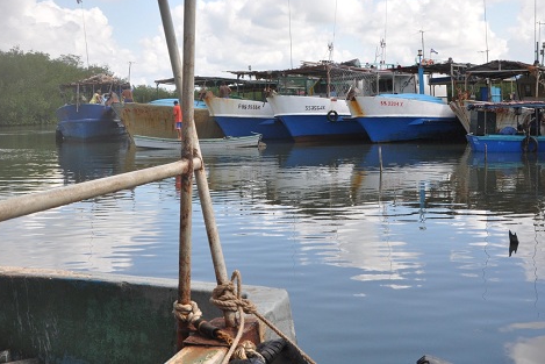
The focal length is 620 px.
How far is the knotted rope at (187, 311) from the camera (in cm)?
270.5
